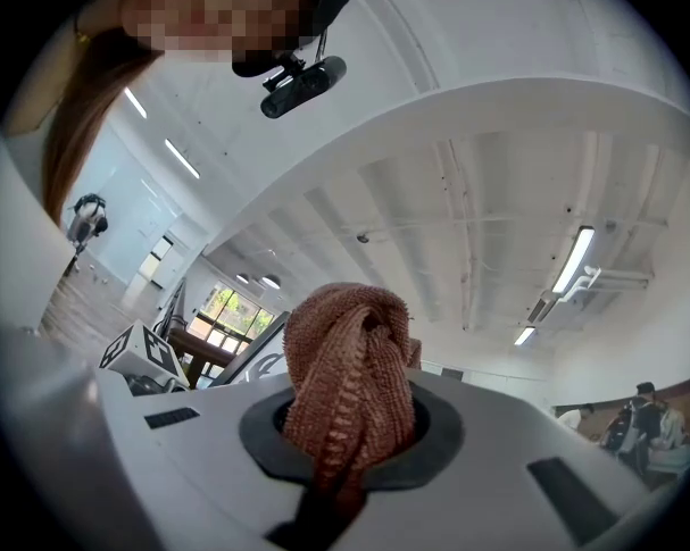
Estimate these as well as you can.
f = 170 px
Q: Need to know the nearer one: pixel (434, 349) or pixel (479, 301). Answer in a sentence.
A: Weighing pixel (434, 349) against pixel (479, 301) for camera distance, the nearer is pixel (479, 301).
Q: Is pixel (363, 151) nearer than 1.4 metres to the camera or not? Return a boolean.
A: True
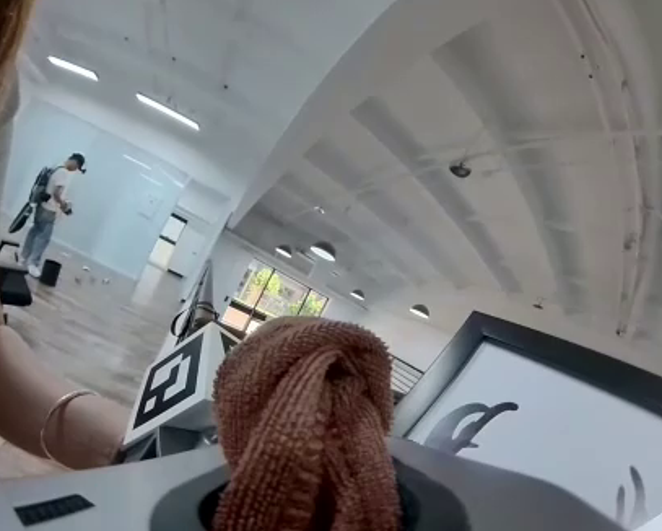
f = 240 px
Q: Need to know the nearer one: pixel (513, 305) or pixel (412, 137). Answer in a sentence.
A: Weighing pixel (513, 305) against pixel (412, 137) for camera distance, the nearer is pixel (412, 137).
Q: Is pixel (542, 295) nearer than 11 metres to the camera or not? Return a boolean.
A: True
